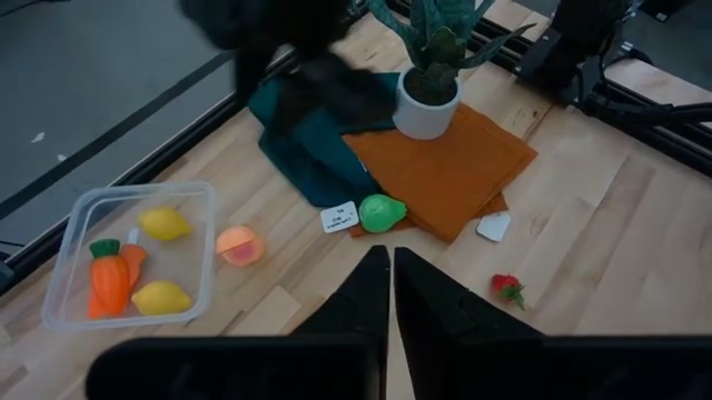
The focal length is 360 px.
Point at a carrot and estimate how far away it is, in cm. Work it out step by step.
Pixel: (109, 268)
Opposite edges: (91, 277), (128, 276)
Size in the image = sqrt((128 - 91)**2 + (277 - 276)**2) = 37 px
True size ~ 4.2 cm
Distance = focal length * true size / size in the image = 360 * 4.2 / 37 = 40.9 cm
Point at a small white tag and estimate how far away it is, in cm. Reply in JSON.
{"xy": [493, 226], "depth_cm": 50.4}
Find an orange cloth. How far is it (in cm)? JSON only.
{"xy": [446, 173], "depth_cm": 53.4}
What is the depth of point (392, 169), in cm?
53.4
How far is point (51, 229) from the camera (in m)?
0.47
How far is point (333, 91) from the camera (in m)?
0.22
